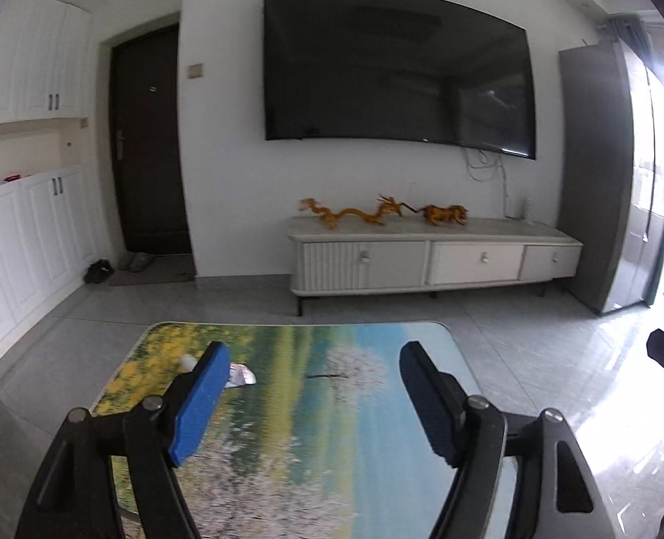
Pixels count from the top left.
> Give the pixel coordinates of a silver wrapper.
(241, 373)
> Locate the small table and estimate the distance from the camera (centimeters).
(366, 421), 33 centimeters
